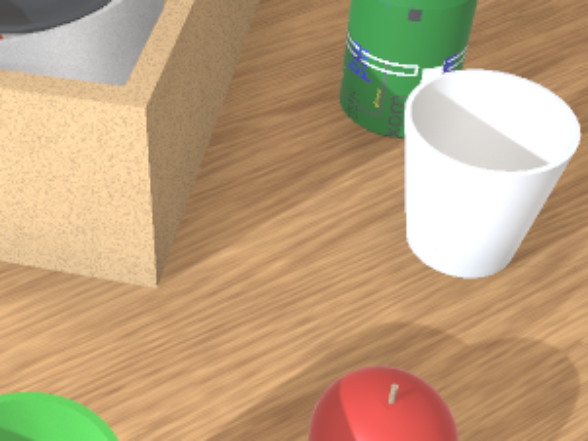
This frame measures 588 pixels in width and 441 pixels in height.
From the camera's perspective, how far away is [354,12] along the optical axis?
1.759 ft

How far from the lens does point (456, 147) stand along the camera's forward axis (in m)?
0.513

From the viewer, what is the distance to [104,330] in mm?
456

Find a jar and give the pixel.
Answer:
(407,18)

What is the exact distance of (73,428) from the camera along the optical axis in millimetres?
311

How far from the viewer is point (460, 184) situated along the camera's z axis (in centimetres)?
44.2

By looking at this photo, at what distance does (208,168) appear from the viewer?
1.797ft

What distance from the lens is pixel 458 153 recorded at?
0.516m

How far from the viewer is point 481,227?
462 millimetres
